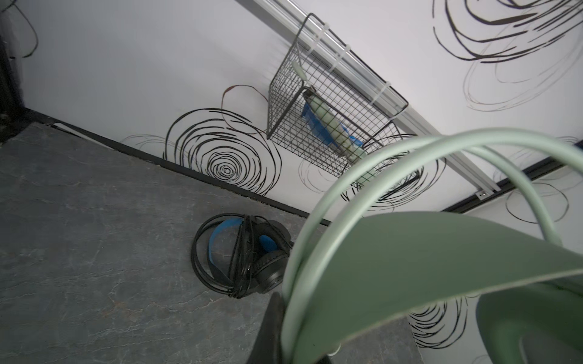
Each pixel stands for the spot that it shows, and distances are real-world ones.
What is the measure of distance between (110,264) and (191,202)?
0.18m

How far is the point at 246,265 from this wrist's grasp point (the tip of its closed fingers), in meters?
0.36

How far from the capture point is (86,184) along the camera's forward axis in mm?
399

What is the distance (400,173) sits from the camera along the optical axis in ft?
0.24

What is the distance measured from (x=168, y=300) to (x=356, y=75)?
52.4cm

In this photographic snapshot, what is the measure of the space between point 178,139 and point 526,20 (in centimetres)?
72.8

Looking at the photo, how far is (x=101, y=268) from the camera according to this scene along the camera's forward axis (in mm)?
348

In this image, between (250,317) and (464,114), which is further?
(464,114)

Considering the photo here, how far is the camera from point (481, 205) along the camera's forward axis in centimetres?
69.7

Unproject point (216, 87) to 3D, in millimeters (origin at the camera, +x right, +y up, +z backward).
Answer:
(-157, 195, -434)

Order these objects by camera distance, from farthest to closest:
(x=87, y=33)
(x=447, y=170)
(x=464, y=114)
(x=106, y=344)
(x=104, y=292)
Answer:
(x=447, y=170) > (x=464, y=114) > (x=87, y=33) > (x=104, y=292) > (x=106, y=344)

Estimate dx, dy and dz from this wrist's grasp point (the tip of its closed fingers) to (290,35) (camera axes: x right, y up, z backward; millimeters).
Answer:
(2, 287, -249)

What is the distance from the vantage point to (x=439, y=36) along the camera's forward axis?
36.5cm

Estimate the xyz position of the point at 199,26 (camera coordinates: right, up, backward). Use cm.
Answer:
(-15.7, 25.9, -35.5)

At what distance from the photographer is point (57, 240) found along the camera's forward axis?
0.34m

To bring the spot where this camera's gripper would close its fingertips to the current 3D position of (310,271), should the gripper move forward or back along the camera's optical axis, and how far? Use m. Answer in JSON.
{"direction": "back", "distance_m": 0.022}

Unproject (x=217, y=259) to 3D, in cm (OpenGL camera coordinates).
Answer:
(-16.5, -16.0, -46.6)

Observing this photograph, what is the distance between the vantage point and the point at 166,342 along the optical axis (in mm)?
345

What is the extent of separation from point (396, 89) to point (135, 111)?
0.58 metres

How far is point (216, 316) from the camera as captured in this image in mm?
406

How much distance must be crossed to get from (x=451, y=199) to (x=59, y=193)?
1062 mm

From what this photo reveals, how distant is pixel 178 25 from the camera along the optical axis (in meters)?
0.35

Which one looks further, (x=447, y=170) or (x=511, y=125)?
(x=447, y=170)

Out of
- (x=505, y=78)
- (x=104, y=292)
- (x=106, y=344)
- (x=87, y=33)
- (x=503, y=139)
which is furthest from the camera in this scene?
(x=505, y=78)

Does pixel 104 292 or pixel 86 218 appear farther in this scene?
pixel 86 218

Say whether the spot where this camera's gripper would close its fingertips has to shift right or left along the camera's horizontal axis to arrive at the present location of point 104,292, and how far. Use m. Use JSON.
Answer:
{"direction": "left", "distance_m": 0.304}

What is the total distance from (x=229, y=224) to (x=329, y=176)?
1.065 ft
